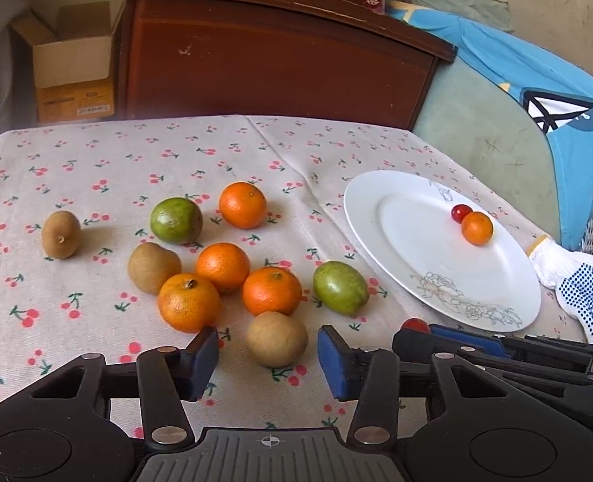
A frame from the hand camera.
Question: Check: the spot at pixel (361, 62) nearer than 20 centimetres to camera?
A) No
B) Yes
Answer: A

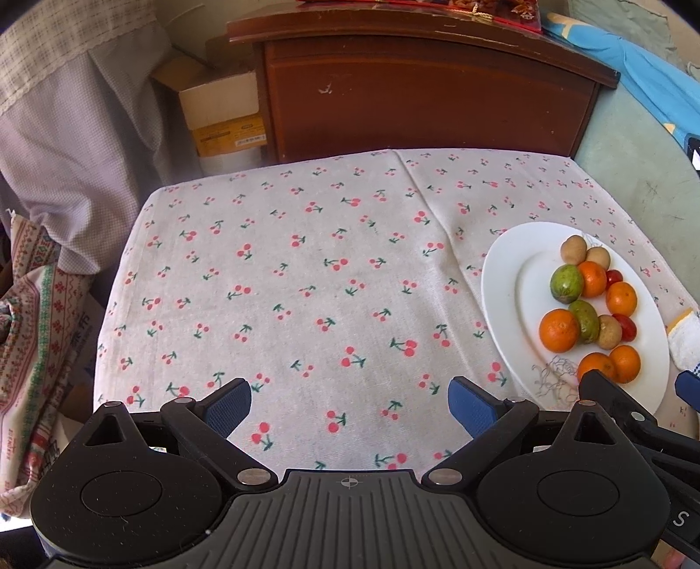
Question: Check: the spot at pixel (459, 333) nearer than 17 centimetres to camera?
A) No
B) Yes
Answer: A

